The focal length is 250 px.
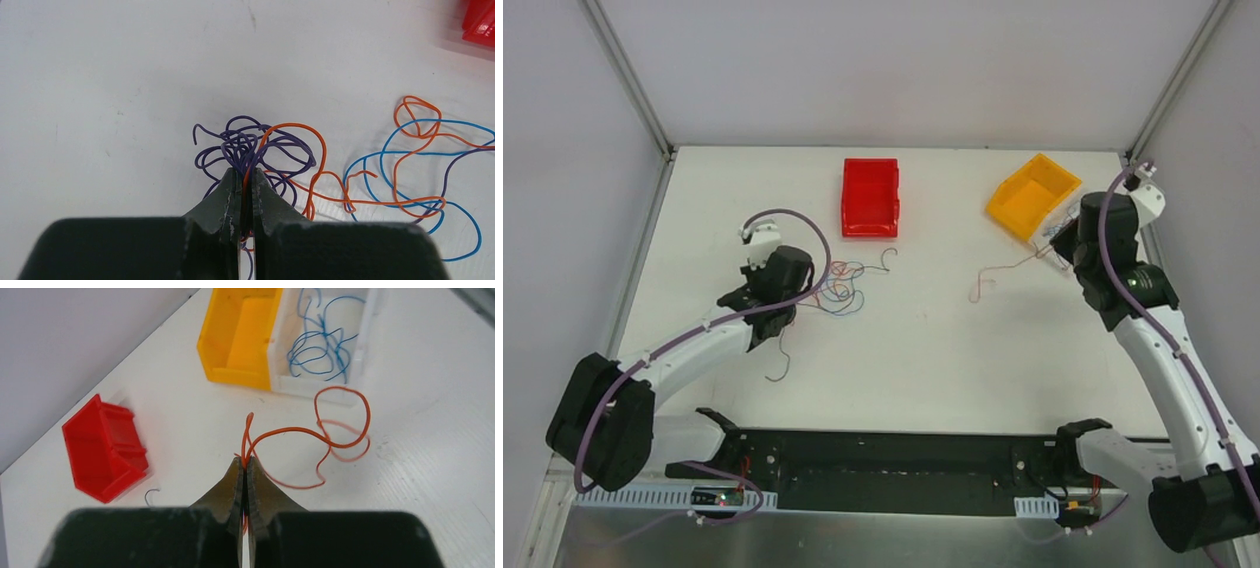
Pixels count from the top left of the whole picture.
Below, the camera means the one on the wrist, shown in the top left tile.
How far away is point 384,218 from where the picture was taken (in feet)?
0.702

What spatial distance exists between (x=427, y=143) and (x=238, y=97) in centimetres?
17.1

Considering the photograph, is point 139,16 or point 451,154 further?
point 139,16

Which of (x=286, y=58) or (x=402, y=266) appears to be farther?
(x=286, y=58)

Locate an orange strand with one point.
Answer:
(316, 132)

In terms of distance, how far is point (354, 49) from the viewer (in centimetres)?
23.0

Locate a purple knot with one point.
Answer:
(248, 143)

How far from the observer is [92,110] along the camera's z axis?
0.797ft

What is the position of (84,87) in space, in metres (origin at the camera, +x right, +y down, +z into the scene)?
(-0.163, -0.054, 0.246)

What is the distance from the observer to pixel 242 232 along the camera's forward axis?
3.72 inches

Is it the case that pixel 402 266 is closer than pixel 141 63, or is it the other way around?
pixel 402 266

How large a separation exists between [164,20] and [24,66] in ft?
0.496

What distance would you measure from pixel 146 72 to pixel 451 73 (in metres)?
0.279

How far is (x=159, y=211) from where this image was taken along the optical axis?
0.229 meters

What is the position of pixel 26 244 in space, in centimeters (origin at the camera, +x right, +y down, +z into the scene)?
(-21.1, 9.5, 23.5)

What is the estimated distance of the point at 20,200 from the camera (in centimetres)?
24.0

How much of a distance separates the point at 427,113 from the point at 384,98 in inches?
1.53

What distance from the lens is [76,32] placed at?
9.93 inches

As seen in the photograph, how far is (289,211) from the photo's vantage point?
0.083 metres
